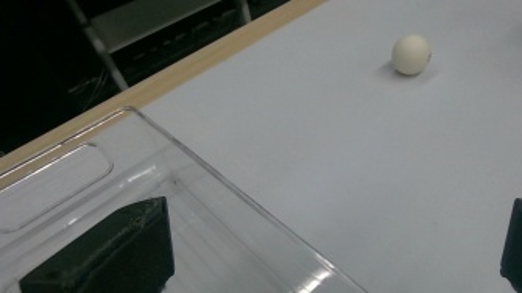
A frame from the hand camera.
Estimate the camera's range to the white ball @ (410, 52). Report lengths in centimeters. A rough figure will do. 34 cm or so.
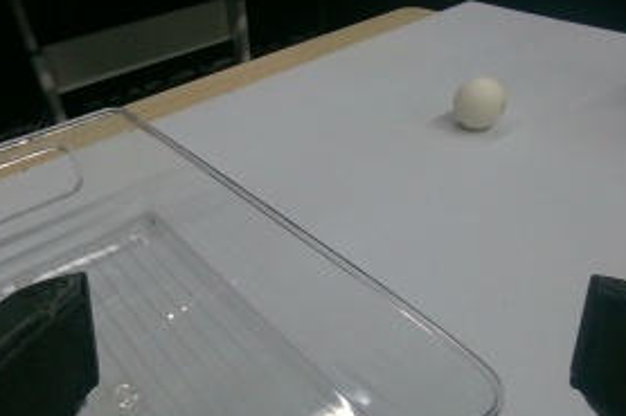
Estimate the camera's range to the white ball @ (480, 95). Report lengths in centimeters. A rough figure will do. 38 cm or so.
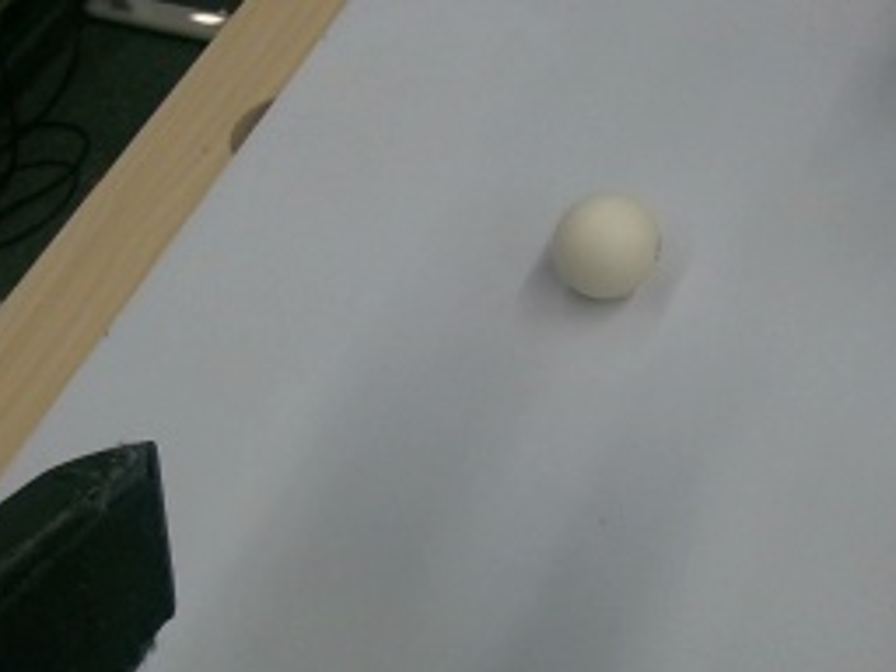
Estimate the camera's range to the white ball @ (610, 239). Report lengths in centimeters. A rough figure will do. 27 cm or so.
